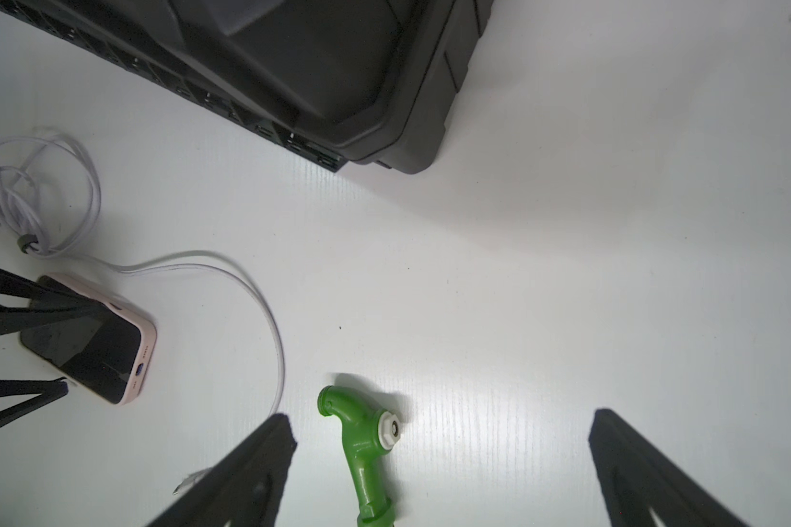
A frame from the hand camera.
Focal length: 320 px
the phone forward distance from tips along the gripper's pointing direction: 0.169 m
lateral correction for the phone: left
